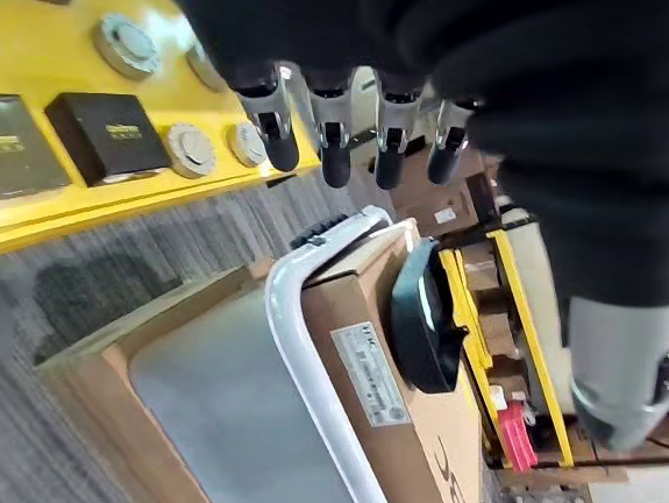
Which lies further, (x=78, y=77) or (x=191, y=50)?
(x=191, y=50)

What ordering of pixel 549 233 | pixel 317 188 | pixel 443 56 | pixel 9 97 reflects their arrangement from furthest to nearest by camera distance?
pixel 317 188 → pixel 9 97 → pixel 549 233 → pixel 443 56

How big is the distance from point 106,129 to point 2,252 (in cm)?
19.3

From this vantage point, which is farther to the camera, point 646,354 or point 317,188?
point 317,188

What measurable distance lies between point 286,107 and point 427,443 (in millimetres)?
374

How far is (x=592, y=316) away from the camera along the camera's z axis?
0.333 feet

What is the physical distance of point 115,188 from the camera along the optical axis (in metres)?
0.515

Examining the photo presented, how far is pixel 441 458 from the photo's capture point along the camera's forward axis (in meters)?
0.396

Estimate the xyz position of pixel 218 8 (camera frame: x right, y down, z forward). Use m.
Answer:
(-0.022, -0.046, 0.075)

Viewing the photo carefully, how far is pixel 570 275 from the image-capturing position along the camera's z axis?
0.097 m

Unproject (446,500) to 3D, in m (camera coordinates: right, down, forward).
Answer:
(0.123, 0.274, 0.374)

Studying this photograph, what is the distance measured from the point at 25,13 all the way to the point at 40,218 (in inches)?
12.07

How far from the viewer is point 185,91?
72.3 cm

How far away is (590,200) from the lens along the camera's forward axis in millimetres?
74

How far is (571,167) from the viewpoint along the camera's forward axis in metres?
0.070

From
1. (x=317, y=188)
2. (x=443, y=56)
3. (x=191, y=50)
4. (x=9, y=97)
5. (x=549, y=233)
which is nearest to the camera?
(x=443, y=56)

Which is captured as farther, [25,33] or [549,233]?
[25,33]

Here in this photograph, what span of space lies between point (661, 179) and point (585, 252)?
0.024 meters

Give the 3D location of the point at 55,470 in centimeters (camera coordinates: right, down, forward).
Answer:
(-41.9, 33.0, 54.6)

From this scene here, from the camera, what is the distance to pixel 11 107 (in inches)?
17.46

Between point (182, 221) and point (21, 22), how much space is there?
45.0 centimetres

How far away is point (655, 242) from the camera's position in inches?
3.00

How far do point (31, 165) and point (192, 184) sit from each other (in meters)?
0.207
